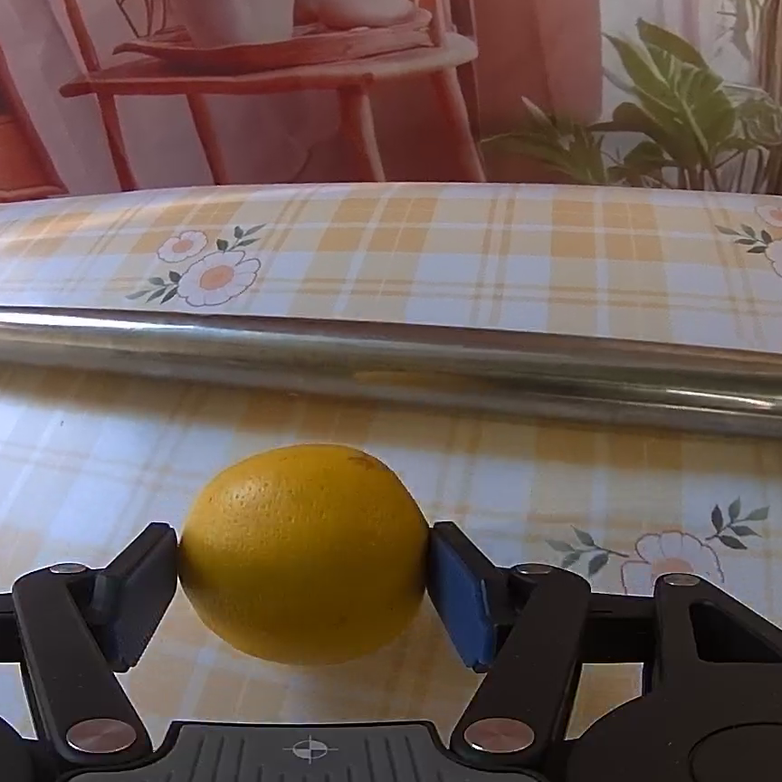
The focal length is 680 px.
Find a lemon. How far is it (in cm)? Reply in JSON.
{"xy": [300, 557], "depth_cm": 11.9}
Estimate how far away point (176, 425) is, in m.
0.253
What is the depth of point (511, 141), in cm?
58.7
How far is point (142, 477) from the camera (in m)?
0.241
